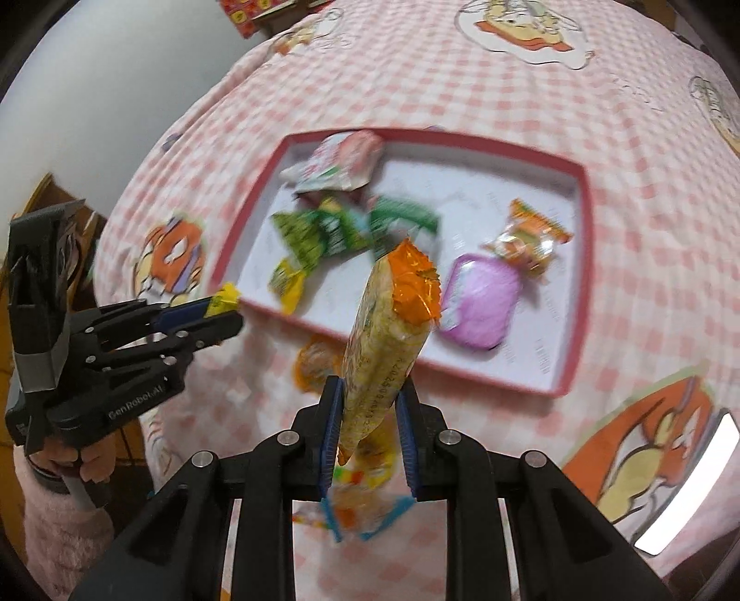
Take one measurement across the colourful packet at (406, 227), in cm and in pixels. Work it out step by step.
Actual size: about 4.6 cm
Edges: (369, 227), (438, 228)
Apparent size = sqrt((438 - 369)^2 + (228 - 227)^2) = 69 px
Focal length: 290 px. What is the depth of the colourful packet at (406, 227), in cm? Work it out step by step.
Distance from the camera = focal length * actual size / apparent size = 290 * 4.6 / 69 = 19.3 cm
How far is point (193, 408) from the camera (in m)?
0.237
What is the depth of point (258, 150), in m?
0.278
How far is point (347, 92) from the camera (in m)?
0.287
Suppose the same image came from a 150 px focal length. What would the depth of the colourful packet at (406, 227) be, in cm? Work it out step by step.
Distance from the camera = focal length * actual size / apparent size = 150 * 4.6 / 69 = 10.0 cm
